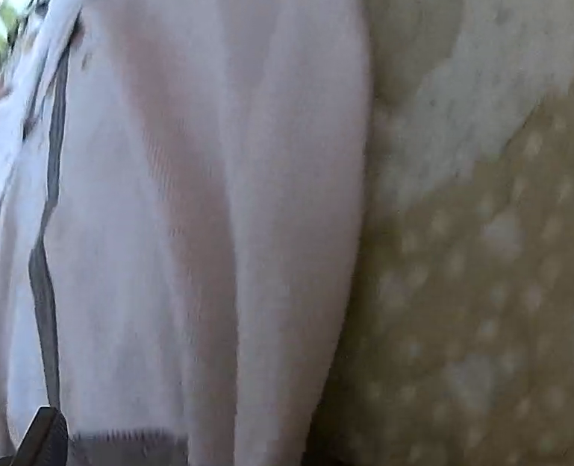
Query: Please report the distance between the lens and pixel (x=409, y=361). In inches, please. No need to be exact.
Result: 4 in, roughly.
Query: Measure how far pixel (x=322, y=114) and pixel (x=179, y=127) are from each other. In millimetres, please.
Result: Estimated: 56 mm.
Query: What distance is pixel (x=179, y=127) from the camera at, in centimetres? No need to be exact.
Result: Close to 14 cm.
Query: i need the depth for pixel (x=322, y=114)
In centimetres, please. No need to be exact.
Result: It's roughly 10 cm from the lens.
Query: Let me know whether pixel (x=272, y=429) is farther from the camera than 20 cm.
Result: No
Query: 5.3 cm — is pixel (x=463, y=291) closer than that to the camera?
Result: No
